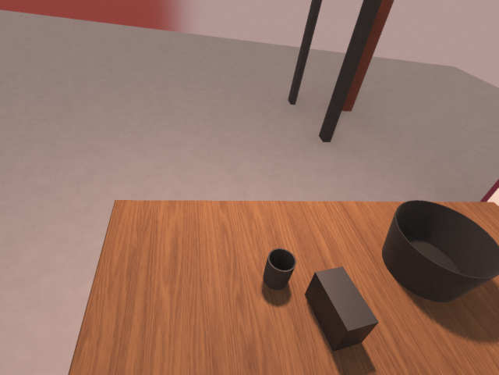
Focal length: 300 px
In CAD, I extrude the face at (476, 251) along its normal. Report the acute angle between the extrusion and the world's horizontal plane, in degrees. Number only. 9
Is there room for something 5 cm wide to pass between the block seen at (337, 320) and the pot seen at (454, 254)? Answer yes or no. yes
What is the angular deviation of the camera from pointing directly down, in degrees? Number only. 52
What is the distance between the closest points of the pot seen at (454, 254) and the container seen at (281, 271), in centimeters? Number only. 15
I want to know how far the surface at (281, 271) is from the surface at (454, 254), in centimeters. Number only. 31
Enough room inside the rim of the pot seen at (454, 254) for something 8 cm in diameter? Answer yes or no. yes
